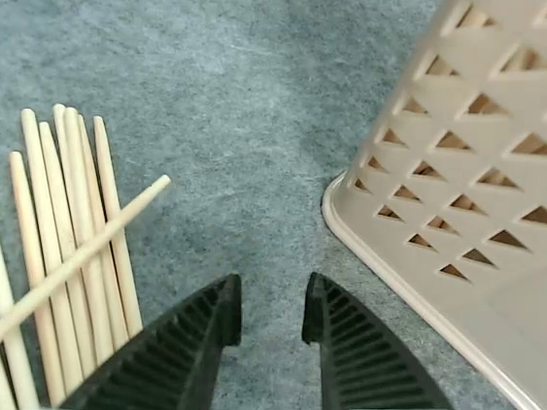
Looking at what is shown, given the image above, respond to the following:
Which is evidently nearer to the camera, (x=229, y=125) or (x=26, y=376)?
(x=26, y=376)

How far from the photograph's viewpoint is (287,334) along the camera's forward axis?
0.171m

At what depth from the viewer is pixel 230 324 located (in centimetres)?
12.0

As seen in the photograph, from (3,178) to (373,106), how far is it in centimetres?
18.1

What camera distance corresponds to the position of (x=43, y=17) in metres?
0.222

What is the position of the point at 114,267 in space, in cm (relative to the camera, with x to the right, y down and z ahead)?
(-6.1, 2.4, 16.9)

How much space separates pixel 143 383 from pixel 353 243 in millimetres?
125

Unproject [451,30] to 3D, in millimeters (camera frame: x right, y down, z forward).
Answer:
(44, -43, 108)

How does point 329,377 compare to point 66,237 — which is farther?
point 66,237

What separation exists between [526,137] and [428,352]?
104 millimetres

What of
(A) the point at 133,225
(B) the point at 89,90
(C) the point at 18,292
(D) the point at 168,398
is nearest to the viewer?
(D) the point at 168,398

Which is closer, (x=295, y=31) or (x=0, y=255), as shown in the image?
(x=0, y=255)

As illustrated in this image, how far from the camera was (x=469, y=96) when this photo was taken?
0.114 meters

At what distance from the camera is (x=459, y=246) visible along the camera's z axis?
5.89 inches

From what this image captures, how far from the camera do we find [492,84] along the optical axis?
0.107m

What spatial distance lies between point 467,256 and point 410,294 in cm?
4.3

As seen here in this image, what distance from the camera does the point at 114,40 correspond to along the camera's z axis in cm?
22.5

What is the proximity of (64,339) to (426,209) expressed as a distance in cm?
13.2

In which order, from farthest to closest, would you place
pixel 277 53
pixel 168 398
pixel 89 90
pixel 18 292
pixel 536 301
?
pixel 277 53, pixel 89 90, pixel 18 292, pixel 536 301, pixel 168 398

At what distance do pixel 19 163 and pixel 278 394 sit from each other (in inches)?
5.43

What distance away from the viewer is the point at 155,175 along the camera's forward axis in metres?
0.194

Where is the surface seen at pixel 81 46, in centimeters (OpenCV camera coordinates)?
(-9.6, -7.9, 21.9)

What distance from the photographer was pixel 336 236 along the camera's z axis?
197 millimetres
